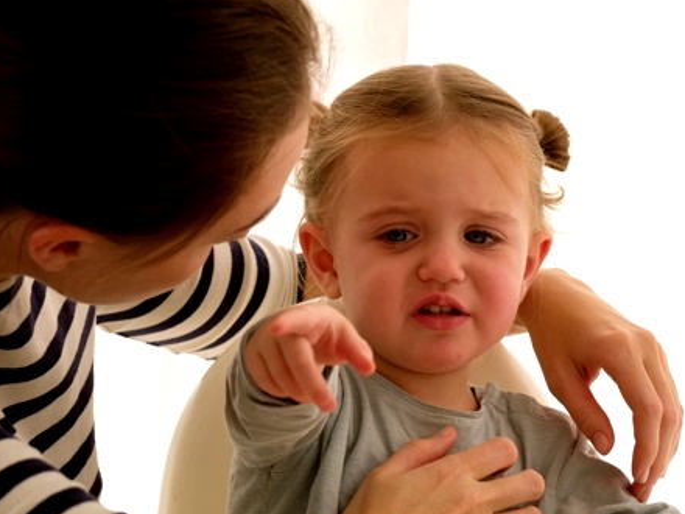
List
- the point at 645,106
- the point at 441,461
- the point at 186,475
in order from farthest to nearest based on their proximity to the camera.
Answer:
the point at 645,106 > the point at 186,475 > the point at 441,461

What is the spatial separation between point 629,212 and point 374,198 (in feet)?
2.62

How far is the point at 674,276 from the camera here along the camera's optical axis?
1.68 meters

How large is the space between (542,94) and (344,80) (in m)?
0.25

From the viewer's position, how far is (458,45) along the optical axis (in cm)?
174

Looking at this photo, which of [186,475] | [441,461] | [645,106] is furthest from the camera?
[645,106]

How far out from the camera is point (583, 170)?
5.52ft

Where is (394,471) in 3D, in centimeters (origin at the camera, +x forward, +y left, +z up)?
(89, -3, -14)

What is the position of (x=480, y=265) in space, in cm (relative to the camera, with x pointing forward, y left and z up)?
(94, -10, -1)

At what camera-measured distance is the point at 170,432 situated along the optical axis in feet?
5.86

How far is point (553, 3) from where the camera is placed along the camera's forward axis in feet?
5.51

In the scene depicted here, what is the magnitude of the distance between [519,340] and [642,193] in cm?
25

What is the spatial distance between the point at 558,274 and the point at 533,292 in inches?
1.6

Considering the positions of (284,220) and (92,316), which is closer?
(92,316)

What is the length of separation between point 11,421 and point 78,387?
7 cm

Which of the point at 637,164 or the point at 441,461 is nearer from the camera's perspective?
the point at 441,461

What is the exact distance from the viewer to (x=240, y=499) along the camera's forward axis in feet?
3.09

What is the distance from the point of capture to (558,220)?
1.73 meters

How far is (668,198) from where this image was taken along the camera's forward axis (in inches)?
65.2

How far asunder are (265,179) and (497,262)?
23cm

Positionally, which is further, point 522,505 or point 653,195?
point 653,195

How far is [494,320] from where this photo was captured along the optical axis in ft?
3.14

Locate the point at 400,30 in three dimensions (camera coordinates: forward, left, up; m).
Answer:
(1.77, -0.08, 0.30)
